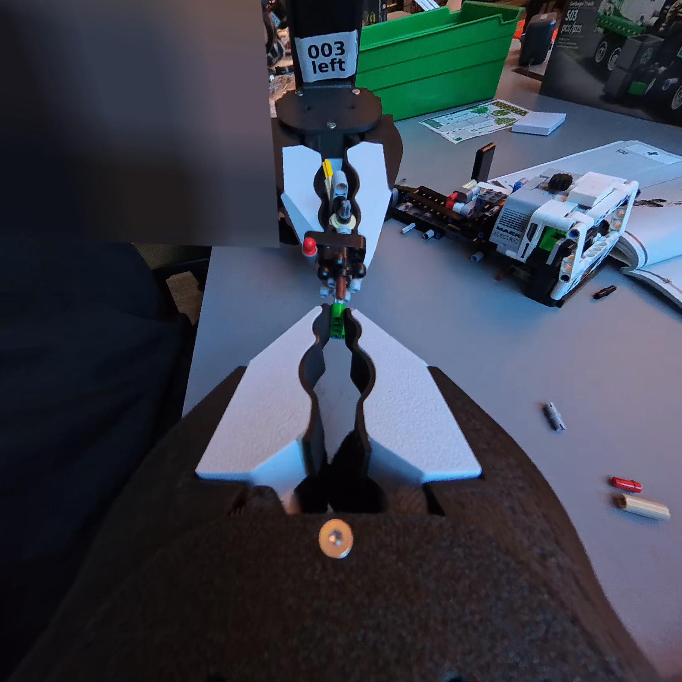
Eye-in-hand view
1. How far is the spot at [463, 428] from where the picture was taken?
2.9 inches.
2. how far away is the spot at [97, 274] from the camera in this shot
10.6 inches.
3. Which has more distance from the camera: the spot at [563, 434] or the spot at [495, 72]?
The spot at [495, 72].
